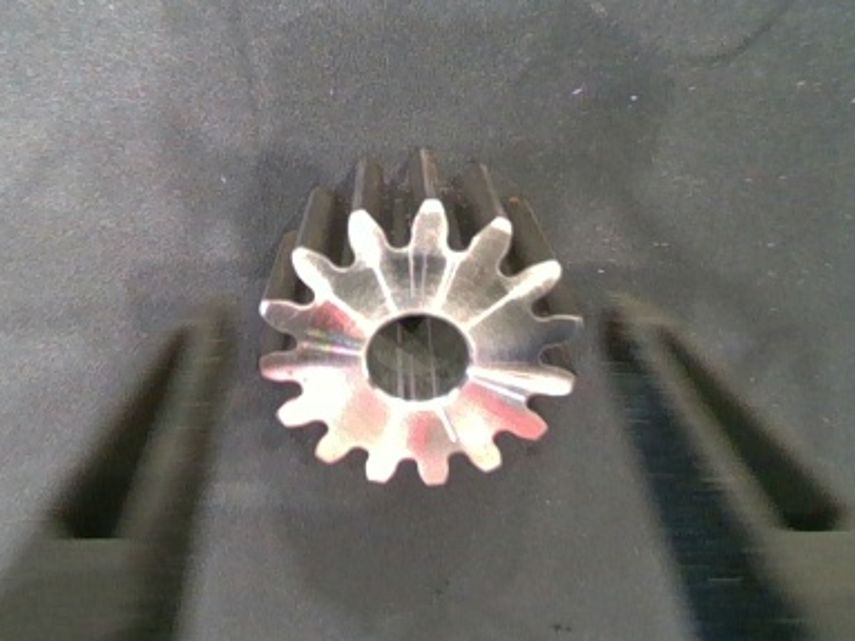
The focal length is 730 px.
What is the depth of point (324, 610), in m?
0.184
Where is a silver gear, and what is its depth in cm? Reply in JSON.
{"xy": [425, 282], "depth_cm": 10.1}
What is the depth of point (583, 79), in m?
0.119
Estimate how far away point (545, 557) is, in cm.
17.2
